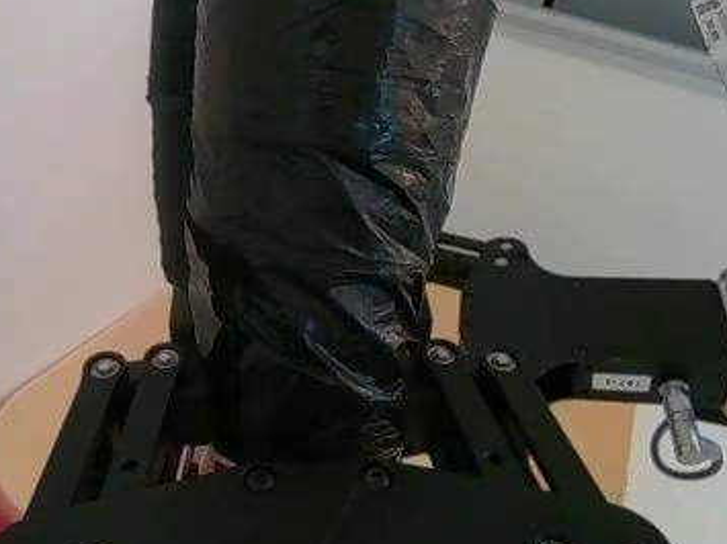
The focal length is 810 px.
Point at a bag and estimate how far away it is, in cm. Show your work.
Pixel: (328, 174)
Endpoints: (191, 192), (450, 202)
Size in the image = √((450 − 191)² + (202 − 192)²) = 259 px
True size ≈ 4.6 cm
Distance from the camera = focal length × true size / size in the image = 810 × 4.6 / 259 = 14.4 cm
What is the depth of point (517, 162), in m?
0.798
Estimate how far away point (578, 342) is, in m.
0.291
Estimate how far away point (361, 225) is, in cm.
13.4
